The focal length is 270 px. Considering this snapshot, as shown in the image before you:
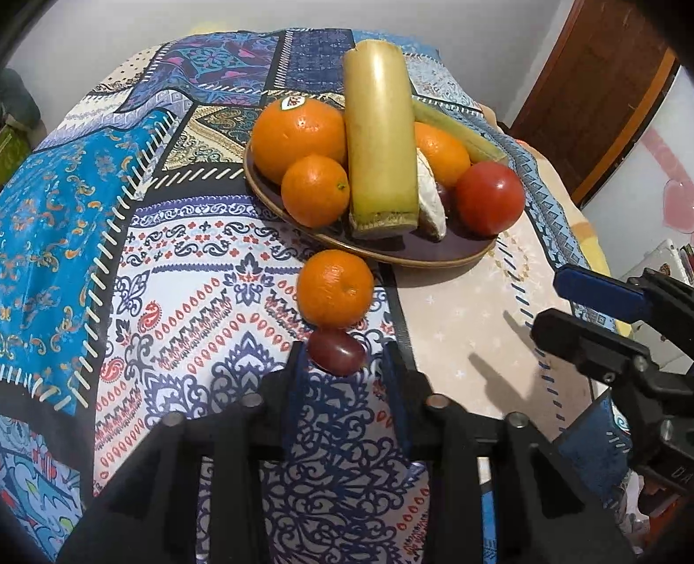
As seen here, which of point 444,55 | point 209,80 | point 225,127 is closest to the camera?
point 225,127

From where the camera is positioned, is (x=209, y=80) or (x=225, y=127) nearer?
(x=225, y=127)

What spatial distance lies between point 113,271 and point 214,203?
0.078 metres

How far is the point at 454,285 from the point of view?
157mm

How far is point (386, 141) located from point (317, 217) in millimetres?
49

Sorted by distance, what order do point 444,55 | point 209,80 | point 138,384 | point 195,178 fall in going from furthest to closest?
1. point 444,55
2. point 209,80
3. point 195,178
4. point 138,384

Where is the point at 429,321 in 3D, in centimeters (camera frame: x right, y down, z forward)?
(4.5, 2.2, 14.3)

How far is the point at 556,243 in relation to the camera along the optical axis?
0.211 metres

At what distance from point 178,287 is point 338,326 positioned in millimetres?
86

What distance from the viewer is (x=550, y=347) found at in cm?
8.2

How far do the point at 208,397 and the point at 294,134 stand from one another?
0.132 metres

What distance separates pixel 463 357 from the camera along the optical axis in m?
0.135

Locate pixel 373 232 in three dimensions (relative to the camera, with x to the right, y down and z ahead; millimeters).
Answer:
(13, -23, 127)

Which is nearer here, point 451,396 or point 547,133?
point 451,396

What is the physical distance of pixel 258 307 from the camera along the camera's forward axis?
0.420ft

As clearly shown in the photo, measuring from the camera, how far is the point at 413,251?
0.146 m

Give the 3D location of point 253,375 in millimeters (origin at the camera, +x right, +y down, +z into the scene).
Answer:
(-42, 42, 113)

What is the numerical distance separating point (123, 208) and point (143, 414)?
0.439ft

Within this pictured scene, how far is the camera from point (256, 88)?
0.260 m

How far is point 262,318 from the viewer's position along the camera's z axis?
0.413ft

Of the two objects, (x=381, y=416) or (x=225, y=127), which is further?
(x=225, y=127)

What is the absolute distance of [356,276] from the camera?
0.390ft

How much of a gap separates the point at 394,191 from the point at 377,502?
140 millimetres
